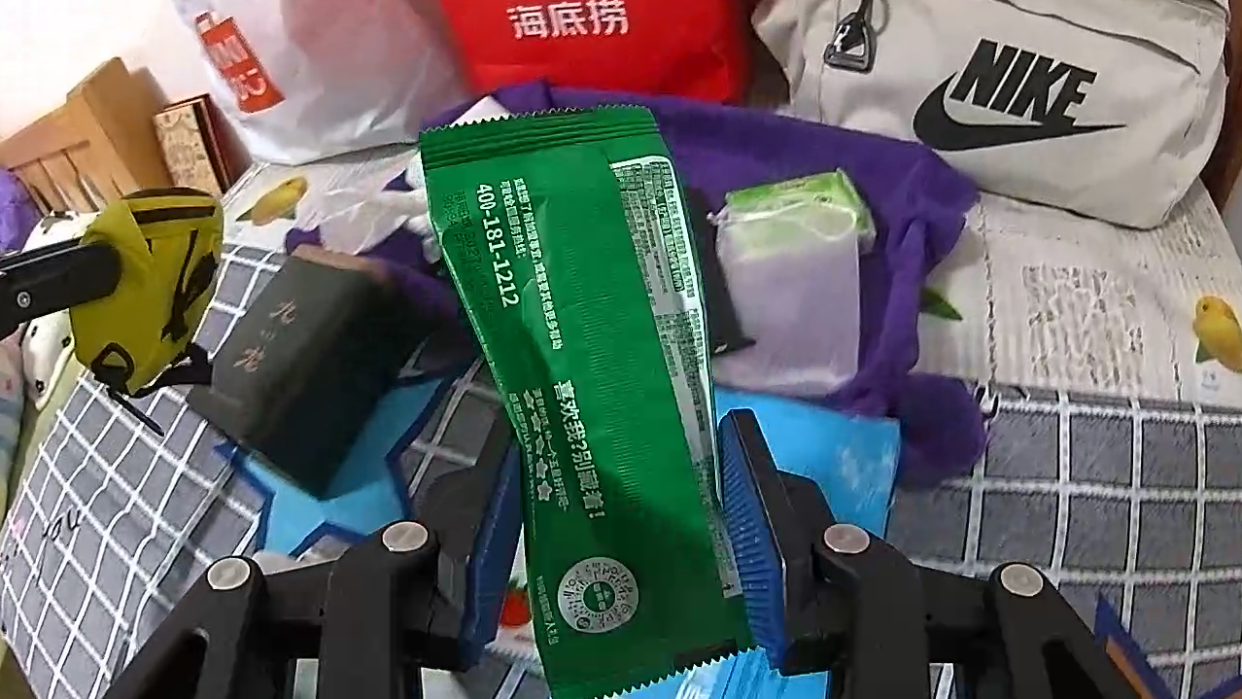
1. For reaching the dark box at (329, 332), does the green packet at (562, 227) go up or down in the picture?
down
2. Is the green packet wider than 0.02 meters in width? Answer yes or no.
yes
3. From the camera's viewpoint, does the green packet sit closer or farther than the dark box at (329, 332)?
closer
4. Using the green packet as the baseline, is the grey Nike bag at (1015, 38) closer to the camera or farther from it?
farther
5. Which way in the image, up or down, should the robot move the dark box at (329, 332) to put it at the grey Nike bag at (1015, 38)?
up
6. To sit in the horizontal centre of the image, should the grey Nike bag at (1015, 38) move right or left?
left
